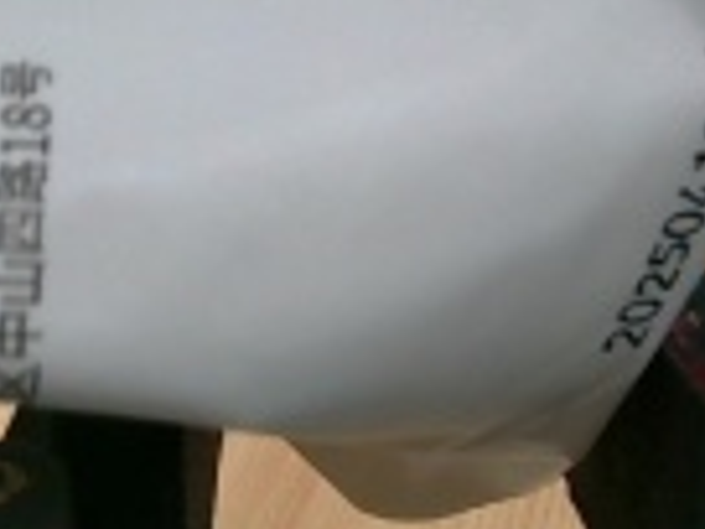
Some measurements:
- So how far away from us is the spot at pixel [650, 339] in this picture?
a: 7.4 centimetres
b: 15.9 centimetres
c: 23.2 centimetres
d: 10.8 centimetres
- a
- So how far away from us is the spot at pixel [230, 495] in this picture?
a: 21.6 centimetres
b: 12.0 centimetres
c: 6.7 centimetres
d: 3.7 centimetres
- a
- So how far away from us is the spot at pixel [463, 106] in this picture?
a: 8.7 centimetres
b: 3.1 centimetres
c: 6.1 centimetres
d: 4.4 centimetres
- c
- So how far away from us is the spot at pixel [463, 116] in this picture?
a: 6.1 centimetres
b: 14.5 centimetres
c: 4.0 centimetres
d: 9.5 centimetres
- a
- So how far away from us is the spot at pixel [318, 158] in this picture?
a: 3.0 centimetres
b: 12.3 centimetres
c: 25.0 centimetres
d: 6.0 centimetres
- d
- So how far away from us is the spot at pixel [640, 194] in this picture?
a: 4.6 centimetres
b: 6.6 centimetres
- b
